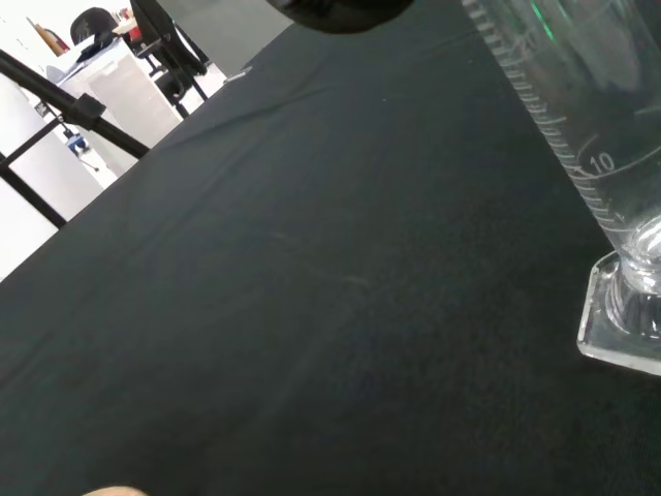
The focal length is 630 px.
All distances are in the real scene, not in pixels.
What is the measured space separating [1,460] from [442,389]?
24.7 centimetres

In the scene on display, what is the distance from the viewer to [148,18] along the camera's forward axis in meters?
3.19

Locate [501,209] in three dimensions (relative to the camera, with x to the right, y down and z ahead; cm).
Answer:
(7.0, -1.7, 26.4)

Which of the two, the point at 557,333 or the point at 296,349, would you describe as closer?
the point at 557,333

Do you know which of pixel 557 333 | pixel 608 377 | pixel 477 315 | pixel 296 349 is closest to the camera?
pixel 608 377

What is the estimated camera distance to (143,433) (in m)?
0.28

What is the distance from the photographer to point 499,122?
32.9 cm

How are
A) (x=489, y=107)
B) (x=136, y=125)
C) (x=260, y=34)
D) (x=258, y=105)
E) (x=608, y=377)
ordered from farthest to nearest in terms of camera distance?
(x=136, y=125), (x=260, y=34), (x=258, y=105), (x=489, y=107), (x=608, y=377)

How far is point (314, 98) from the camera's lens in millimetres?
551

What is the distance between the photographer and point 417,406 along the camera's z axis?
0.20 metres

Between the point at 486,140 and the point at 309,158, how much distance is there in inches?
5.97

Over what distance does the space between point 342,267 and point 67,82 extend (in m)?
2.55

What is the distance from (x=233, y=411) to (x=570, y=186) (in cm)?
16.1

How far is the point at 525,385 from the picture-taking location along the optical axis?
185mm

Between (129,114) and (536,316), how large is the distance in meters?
2.71

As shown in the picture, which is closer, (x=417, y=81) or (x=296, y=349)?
(x=296, y=349)

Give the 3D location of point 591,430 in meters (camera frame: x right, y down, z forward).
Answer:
(0.066, 0.047, 0.163)

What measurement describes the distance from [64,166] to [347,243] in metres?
2.41

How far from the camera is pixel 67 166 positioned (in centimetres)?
247.8

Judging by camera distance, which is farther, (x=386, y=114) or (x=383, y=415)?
(x=386, y=114)

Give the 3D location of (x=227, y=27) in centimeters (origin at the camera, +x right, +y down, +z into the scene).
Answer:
(-34.8, -73.0, 208.9)

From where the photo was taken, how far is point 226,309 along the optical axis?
0.32m

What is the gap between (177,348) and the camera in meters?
0.32
